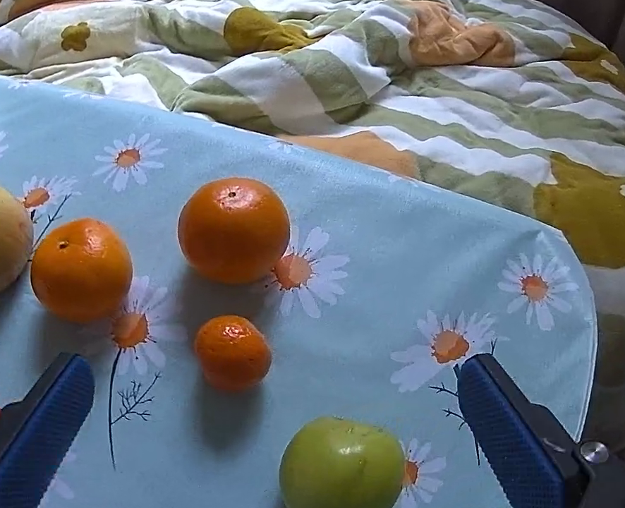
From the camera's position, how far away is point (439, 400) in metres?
0.213

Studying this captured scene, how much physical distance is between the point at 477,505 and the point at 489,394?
0.132m

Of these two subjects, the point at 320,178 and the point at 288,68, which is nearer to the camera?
the point at 320,178

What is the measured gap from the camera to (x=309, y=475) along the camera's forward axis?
0.153 metres

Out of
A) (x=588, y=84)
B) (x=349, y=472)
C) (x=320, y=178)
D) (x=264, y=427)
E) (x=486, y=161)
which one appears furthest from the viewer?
(x=588, y=84)

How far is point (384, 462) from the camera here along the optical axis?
15.3 cm

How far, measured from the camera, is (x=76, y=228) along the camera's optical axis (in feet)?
0.667

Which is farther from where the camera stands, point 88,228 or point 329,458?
point 88,228

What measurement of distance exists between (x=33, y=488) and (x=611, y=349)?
1.522ft

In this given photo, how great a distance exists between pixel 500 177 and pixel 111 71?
0.598 metres

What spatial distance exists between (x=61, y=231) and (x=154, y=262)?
60mm

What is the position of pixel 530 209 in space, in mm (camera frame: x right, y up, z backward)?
(244, 47, -439)

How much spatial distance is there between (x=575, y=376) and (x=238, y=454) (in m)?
0.183

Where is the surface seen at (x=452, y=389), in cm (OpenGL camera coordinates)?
(7.6, -7.2, -21.6)

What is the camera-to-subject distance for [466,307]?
0.242 metres

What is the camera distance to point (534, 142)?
0.575m

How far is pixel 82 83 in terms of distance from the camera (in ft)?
1.787

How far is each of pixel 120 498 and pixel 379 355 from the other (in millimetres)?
153

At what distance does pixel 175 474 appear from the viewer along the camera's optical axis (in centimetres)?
18.4

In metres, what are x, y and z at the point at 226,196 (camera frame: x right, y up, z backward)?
(-0.043, 0.029, -0.213)

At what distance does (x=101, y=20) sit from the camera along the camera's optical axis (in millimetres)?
646

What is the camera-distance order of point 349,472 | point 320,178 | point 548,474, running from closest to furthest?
point 548,474, point 349,472, point 320,178

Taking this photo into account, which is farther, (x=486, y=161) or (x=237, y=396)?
(x=486, y=161)
